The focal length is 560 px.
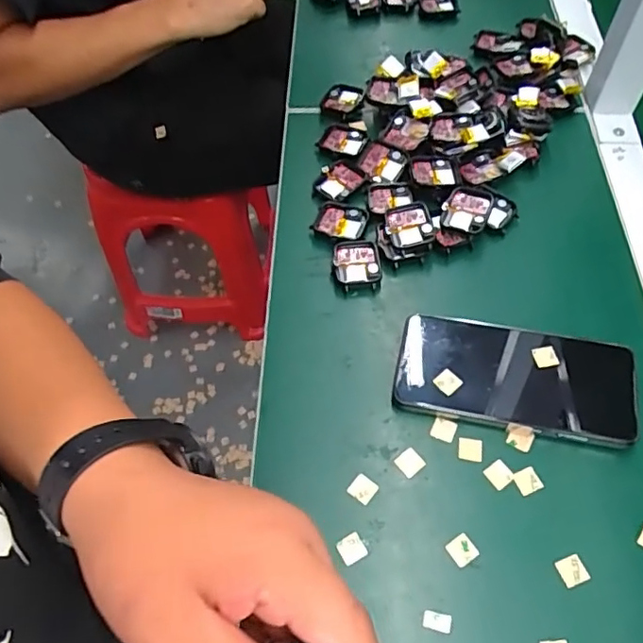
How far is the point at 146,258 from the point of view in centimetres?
137.3

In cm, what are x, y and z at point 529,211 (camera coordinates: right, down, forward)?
(18.3, -9.6, 49.6)

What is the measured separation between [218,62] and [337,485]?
22.57 inches

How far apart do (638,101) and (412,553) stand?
1.554 feet

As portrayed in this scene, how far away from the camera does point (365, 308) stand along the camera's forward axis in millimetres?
447

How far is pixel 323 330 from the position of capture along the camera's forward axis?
0.439m

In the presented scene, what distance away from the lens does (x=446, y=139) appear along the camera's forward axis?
1.714 ft

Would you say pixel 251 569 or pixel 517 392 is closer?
pixel 251 569

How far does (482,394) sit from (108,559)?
262 millimetres

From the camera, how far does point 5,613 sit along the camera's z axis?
0.247 meters

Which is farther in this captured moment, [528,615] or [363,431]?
[363,431]

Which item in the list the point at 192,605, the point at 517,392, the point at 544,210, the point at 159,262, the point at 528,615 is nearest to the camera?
the point at 192,605

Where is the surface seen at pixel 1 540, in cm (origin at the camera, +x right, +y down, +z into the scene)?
(-14.2, 9.7, 25.0)

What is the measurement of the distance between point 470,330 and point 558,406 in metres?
0.082

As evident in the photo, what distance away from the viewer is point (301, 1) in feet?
2.266

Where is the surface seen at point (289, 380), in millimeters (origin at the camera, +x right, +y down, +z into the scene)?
(-24, 44, 419)

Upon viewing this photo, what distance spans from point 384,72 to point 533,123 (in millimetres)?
153

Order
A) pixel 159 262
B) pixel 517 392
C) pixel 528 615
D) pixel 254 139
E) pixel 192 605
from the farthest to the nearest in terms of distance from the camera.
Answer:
pixel 159 262 → pixel 254 139 → pixel 517 392 → pixel 528 615 → pixel 192 605

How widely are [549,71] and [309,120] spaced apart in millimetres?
248

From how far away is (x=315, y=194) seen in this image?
0.509 metres

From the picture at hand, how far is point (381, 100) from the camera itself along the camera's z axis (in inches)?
21.38

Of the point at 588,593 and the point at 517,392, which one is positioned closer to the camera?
the point at 588,593

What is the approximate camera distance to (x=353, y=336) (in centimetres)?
43.2
